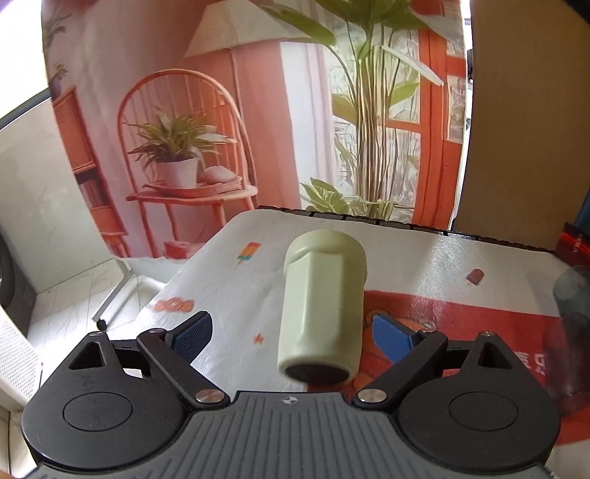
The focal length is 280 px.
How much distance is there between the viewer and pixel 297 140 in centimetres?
57.7

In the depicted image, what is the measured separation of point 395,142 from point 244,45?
37.6cm

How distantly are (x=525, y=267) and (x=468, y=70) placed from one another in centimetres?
37.4

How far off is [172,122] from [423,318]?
695 millimetres

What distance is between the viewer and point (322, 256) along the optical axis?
10.08 inches

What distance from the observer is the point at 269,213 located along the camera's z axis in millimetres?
498

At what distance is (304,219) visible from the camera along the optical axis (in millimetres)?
467

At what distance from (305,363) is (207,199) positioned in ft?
2.06

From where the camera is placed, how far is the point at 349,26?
15.02 inches

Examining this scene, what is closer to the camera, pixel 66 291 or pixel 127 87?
pixel 127 87

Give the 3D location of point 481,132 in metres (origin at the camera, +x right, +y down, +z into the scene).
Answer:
(0.380, -0.232, 0.417)

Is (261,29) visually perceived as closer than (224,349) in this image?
No

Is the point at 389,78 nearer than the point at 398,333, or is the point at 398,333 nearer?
the point at 398,333

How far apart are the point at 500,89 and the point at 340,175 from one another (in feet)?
1.33

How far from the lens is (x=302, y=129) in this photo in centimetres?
55.6

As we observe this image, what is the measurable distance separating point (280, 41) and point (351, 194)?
37.6 centimetres

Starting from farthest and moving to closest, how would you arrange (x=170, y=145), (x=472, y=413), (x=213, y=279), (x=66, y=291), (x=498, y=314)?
1. (x=66, y=291)
2. (x=170, y=145)
3. (x=213, y=279)
4. (x=498, y=314)
5. (x=472, y=413)

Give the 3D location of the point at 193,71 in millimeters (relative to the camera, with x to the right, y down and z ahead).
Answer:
(-226, -412, 513)

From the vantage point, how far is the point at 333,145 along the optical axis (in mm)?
558

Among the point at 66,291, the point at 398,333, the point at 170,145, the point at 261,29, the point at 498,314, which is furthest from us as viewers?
the point at 66,291

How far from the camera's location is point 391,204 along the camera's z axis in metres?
0.59

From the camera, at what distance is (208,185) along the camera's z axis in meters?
0.70

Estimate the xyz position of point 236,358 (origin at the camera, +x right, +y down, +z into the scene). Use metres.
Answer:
(-0.056, 0.112, 0.266)
